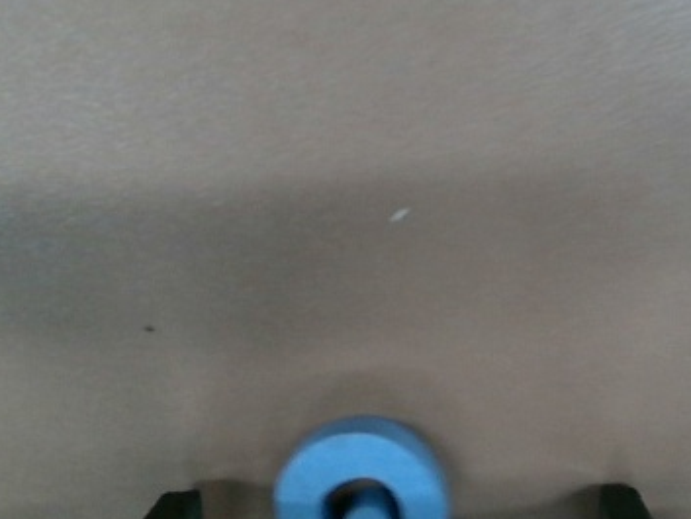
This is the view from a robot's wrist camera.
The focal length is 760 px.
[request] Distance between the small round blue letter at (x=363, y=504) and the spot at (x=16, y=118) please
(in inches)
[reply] 3.9in
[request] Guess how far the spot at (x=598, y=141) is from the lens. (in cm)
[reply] 13.3cm
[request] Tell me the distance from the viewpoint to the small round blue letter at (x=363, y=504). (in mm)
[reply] 146mm
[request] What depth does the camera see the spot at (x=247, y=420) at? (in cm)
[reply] 15.5cm
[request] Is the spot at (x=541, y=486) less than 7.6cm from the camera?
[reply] nope
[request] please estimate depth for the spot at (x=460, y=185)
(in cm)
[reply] 13.9cm
